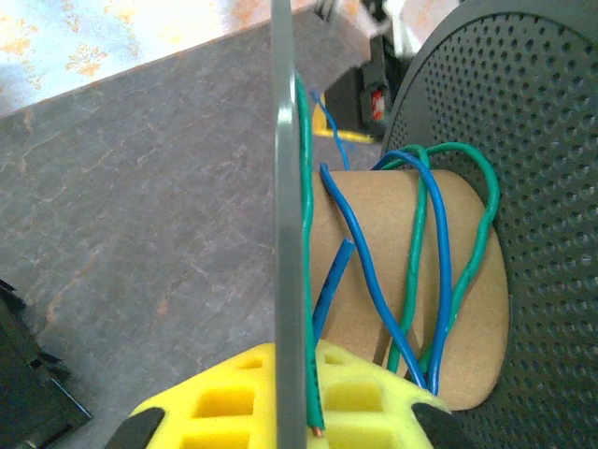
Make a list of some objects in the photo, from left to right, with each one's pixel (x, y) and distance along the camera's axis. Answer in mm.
black plastic part: [35, 411], 348 mm
black plastic part: [348, 99], 314 mm

